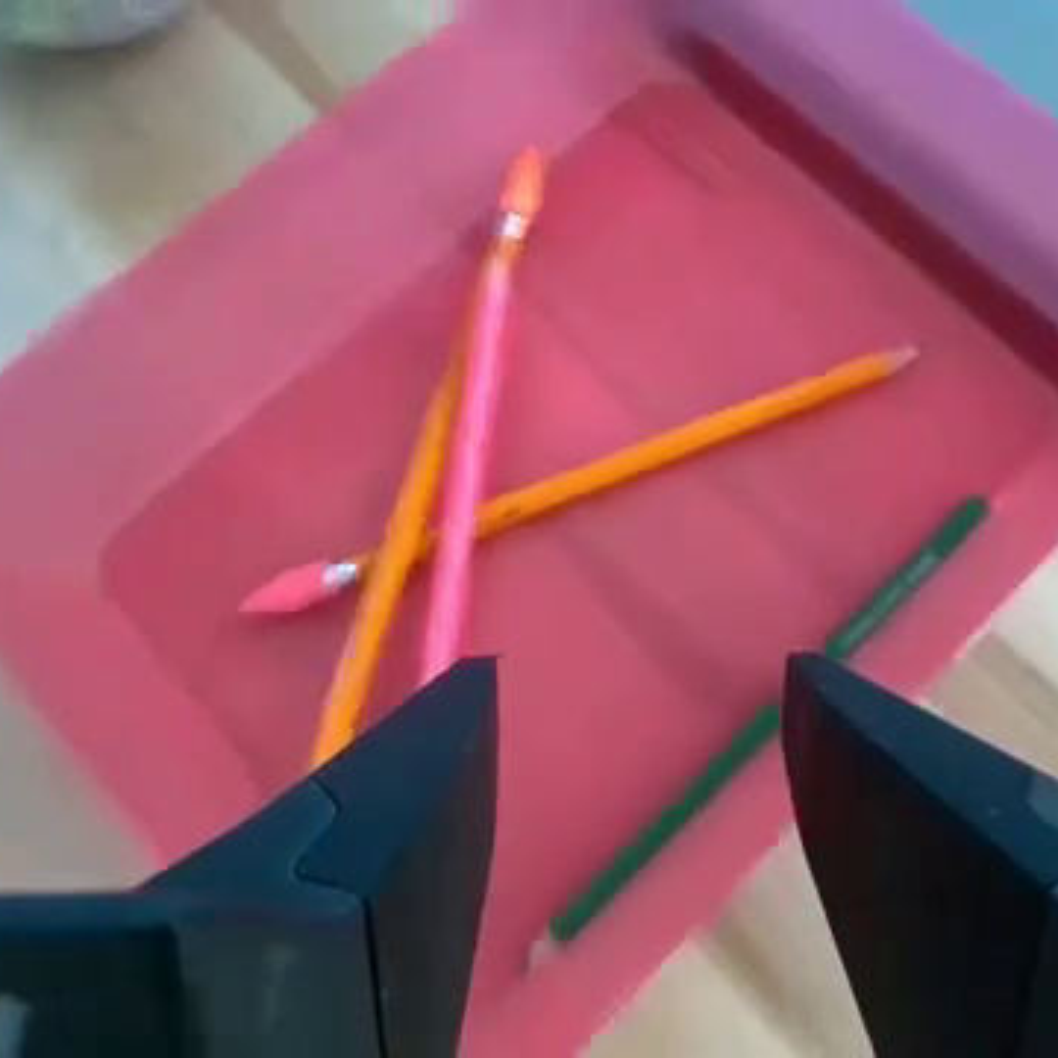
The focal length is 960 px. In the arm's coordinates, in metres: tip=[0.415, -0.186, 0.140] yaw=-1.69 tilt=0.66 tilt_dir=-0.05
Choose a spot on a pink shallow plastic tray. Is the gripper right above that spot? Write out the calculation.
Pink shallow plastic tray: pixel (821, 204)
Spot straight below the gripper: (630, 771)
Gap right in the image ≈ 0.060 m
Gap up in the image ≈ 0.165 m
Image right, in the arm's axes = (cos(yaw), sin(yaw)) = (cos(-1.69), sin(-1.69)) = (-0.119, -0.993)
Image up, in the arm's axes = (-sin(yaw), cos(yaw)) = (0.993, -0.119)
Move = gap right × image right + gap up × image up = 0.060 × (-0.119, -0.993) + 0.165 × (0.993, -0.119) = (0.157, -0.079) m
New position = tip + move = (0.415, -0.186) + (0.157, -0.079) = (0.572, -0.265) m
Distance to move = √(0.157² + (-0.079)²) = 0.176 m
Lined up (within 0.02 m)? 0.176 ≥ 0.02, so no
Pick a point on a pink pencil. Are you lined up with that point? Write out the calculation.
Pink pencil: pixel (521, 201)
Spot straight below the gripper: (630, 771)
Gap right in the image ≈ -0.030 m
Gap up in the image ≈ 0.163 m
Image right, in the arm's axes = (cos(yaw), sin(yaw)) = (cos(-1.69), sin(-1.69)) = (-0.119, -0.993)
Image up, in the arm's axes = (-sin(yaw), cos(yaw)) = (0.993, -0.119)
Move = gap right × image right + gap up × image up = -0.030 × (-0.119, -0.993) + 0.163 × (0.993, -0.119) = (0.165, 0.010) m
New position = tip + move = (0.415, -0.186) + (0.165, 0.010) = (0.580, -0.176) m
Distance to move = √(0.165² + 0.010²) = 0.165 m
Lined up (within 0.02 m)? 0.165 ≥ 0.02, so no
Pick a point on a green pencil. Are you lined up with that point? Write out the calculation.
Green pencil: pixel (859, 627)
Spot straight below the gripper: (630, 771)
Gap right in the image ≈ 0.061 m
Gap up in the image ≈ 0.037 m
Image right, in the arm's axes = (cos(yaw), sin(yaw)) = (cos(-1.69), sin(-1.69)) = (-0.119, -0.993)
Image up, in the arm's axes = (-sin(yaw), cos(yaw)) = (0.993, -0.119)
Move = gap right × image right + gap up × image up = 0.061 × (-0.119, -0.993) + 0.037 × (0.993, -0.119) = (0.029, -0.065) m
New position = tip + move = (0.415, -0.186) + (0.029, -0.065) = (0.444, -0.251) m
Distance to move = √(0.029² + (-0.065)²) = 0.071 m
Lined up (within 0.02 m)? 0.071 ≥ 0.02, so no
